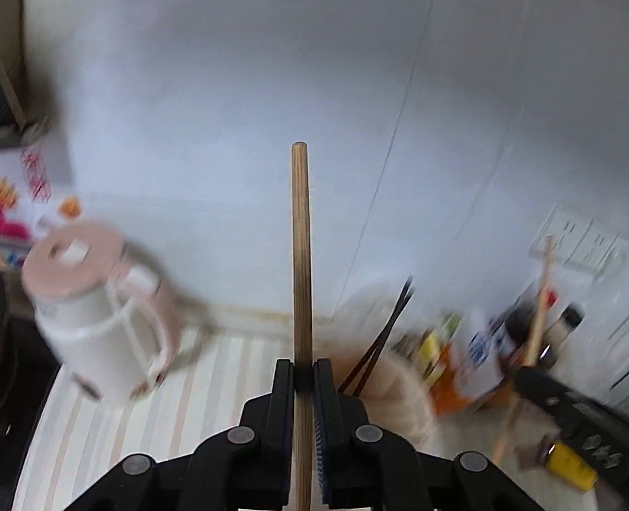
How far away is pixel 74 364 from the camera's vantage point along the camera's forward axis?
32.0 cm

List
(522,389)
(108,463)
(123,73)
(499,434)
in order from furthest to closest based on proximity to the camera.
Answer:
1. (499,434)
2. (108,463)
3. (123,73)
4. (522,389)

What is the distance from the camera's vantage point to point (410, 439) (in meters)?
0.251

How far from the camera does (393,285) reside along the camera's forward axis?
1.548 feet

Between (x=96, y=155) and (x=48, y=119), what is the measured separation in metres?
0.092

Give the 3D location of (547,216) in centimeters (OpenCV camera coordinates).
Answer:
(33.8, -6.2, 40.0)

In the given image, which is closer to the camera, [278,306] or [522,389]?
[522,389]

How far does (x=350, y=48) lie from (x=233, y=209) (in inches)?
9.29

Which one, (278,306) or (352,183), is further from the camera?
(278,306)

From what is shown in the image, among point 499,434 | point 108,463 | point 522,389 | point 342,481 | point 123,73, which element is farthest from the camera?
point 499,434

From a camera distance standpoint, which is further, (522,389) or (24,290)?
(24,290)

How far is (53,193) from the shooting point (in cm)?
37.5

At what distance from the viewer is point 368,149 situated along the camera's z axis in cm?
35.5

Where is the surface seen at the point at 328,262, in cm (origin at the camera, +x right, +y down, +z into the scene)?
(2.0, 1.0, 46.5)

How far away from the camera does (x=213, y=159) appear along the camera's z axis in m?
0.362

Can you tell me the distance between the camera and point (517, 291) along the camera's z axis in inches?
19.77

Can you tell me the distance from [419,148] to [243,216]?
22.8cm

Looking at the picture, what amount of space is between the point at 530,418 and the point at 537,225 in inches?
15.10

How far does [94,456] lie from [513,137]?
0.680 meters

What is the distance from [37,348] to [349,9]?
657mm

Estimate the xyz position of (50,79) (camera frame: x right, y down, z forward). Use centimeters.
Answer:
(-31.3, -22.2, 26.8)

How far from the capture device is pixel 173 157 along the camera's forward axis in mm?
358

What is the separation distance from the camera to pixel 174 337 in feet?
1.149
